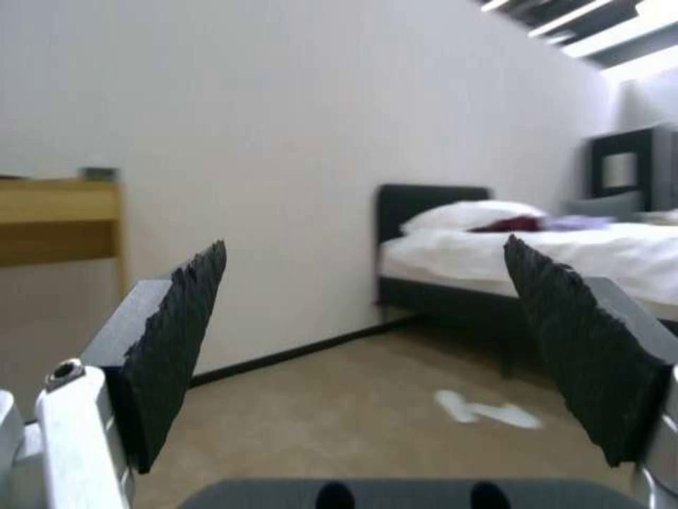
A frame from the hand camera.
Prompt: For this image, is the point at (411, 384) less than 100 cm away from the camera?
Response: no

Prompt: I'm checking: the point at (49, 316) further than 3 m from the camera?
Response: no

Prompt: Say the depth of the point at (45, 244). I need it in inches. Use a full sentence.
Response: In this image, the depth of the point at (45, 244) is roughly 54.7 in.

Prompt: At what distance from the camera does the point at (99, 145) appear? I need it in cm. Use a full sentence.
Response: Measured from the camera, the point at (99, 145) is 163.3 cm away.

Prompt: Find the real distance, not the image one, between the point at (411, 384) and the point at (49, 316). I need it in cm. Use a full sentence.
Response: The Euclidean distance from the point at (411, 384) to the point at (49, 316) measures 175.6 cm.

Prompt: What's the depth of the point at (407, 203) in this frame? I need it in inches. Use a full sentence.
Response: Seen from the camera, the point at (407, 203) lies at a depth of 106.3 in.

